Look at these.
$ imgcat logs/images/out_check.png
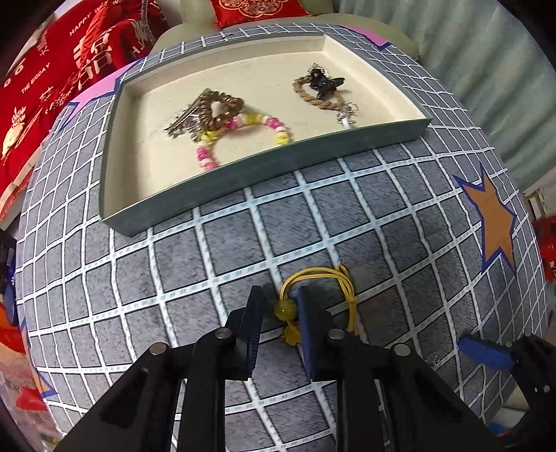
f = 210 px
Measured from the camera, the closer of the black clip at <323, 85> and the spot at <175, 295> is the spot at <175, 295>.
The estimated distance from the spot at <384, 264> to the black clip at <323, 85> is 175mm.
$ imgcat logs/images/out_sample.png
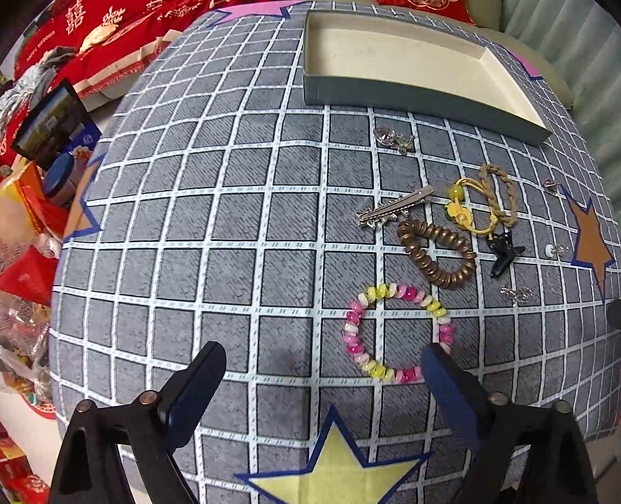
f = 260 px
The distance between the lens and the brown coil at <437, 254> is 167mm.
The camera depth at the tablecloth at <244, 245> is 171mm.
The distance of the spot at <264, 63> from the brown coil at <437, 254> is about 280mm.
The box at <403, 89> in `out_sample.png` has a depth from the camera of 184mm.
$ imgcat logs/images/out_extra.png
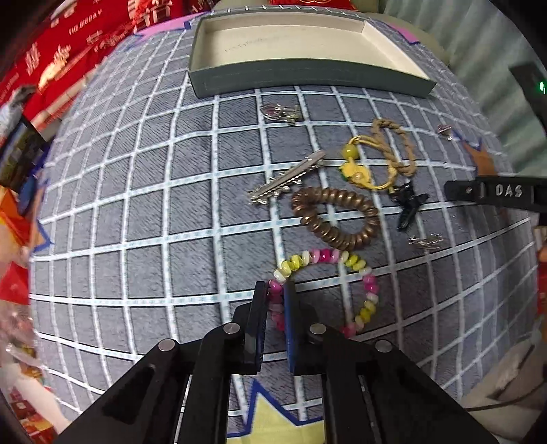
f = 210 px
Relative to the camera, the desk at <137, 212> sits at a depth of 148mm.
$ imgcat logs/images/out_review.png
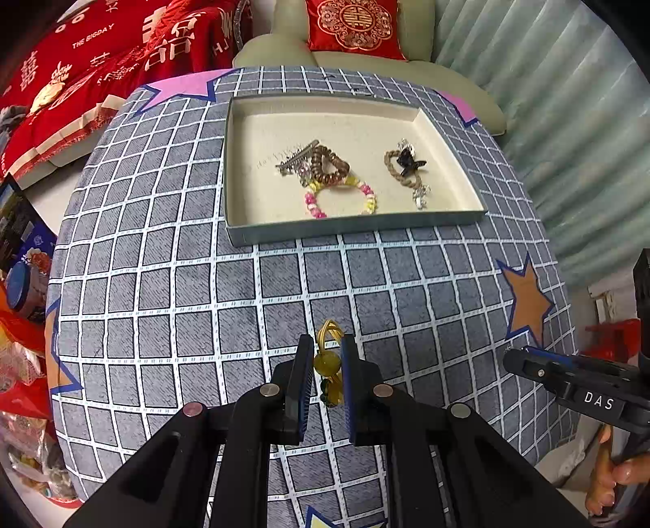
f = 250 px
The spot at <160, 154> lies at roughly 234mm from the camera.
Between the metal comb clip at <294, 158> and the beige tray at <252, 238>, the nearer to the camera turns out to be the beige tray.
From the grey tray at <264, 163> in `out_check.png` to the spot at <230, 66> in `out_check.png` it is 192mm.
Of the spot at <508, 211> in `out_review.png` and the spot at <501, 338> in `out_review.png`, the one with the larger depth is the spot at <508, 211> in `out_review.png`.
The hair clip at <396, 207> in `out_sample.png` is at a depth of 176mm.
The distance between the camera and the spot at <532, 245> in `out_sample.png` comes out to 171mm.
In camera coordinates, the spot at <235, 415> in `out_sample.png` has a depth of 136mm.
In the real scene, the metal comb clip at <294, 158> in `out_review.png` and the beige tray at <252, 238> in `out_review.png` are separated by 108mm, point to point.
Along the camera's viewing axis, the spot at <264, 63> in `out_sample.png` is 242mm out.
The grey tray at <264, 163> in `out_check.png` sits 130mm from the camera.
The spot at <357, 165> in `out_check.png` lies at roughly 160mm from the camera.
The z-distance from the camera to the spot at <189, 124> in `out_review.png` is 259mm.
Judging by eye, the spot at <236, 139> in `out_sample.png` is 201mm from the camera.
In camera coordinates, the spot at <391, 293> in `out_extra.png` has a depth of 139mm.
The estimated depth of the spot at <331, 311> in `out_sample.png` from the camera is 157mm.
